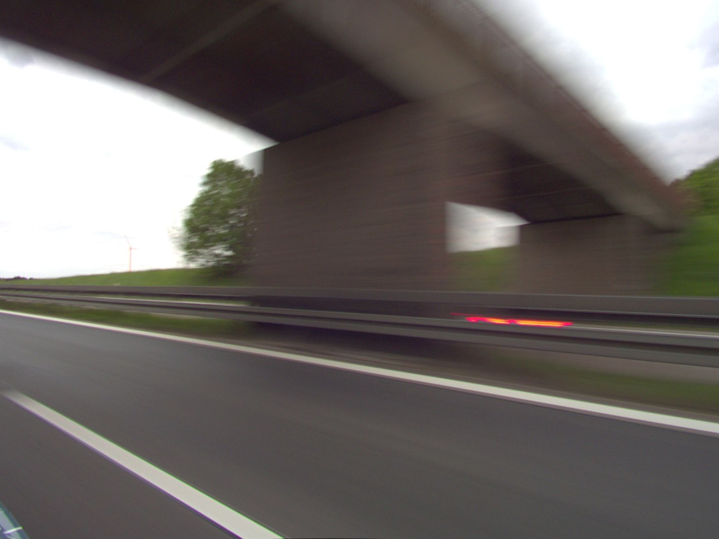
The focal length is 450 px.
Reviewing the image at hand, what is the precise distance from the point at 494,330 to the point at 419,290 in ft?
4.57

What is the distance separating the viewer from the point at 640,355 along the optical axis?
537 cm

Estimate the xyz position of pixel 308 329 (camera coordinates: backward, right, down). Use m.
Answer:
(-9.33, -1.07, 1.21)

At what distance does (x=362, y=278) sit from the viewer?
850cm

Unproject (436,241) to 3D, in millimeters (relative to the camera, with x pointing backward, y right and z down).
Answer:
(-7623, 1282, -451)

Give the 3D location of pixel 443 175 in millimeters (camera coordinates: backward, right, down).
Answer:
(-7639, 1403, -1540)

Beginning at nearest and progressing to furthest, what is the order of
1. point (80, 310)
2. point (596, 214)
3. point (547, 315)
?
point (547, 315)
point (80, 310)
point (596, 214)

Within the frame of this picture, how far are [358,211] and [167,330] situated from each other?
5941 millimetres

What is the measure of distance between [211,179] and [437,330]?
37273 millimetres

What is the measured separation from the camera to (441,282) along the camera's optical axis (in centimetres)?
756

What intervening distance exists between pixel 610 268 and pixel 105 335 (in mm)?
18563

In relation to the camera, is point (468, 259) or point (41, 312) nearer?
point (468, 259)

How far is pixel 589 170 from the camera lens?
14.3 m

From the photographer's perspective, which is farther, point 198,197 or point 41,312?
point 198,197

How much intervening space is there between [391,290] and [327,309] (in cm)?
184

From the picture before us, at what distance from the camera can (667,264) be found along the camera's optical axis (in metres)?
22.1

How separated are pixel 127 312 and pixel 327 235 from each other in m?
8.88

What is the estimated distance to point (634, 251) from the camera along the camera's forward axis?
18.6 m

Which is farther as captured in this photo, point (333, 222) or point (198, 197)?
point (198, 197)

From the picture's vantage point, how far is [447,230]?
7.54 metres

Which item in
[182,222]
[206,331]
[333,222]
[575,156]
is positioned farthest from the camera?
[182,222]

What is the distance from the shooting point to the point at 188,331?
10749mm

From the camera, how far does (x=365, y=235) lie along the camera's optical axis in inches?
336
